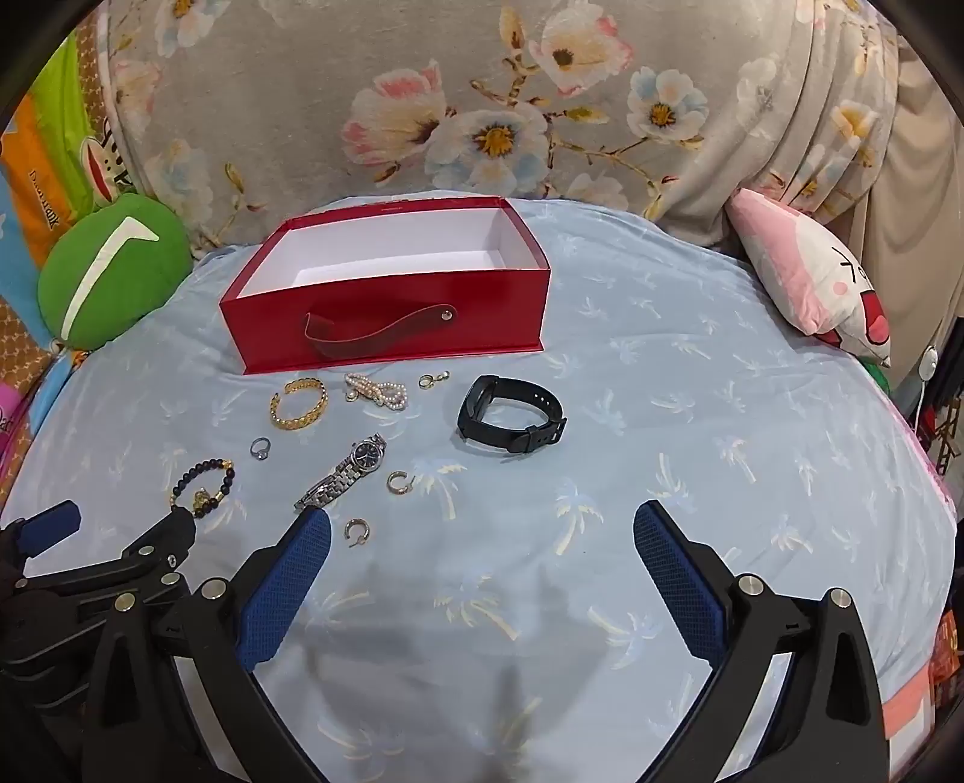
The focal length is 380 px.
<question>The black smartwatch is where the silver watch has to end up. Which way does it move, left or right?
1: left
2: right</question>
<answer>2</answer>
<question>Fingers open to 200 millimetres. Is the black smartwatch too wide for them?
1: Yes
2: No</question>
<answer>2</answer>
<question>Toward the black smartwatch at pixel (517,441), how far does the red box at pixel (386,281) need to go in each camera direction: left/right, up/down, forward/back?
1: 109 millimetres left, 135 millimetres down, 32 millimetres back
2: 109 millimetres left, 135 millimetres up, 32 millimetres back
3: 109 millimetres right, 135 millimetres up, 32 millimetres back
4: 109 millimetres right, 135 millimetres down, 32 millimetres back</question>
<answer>4</answer>
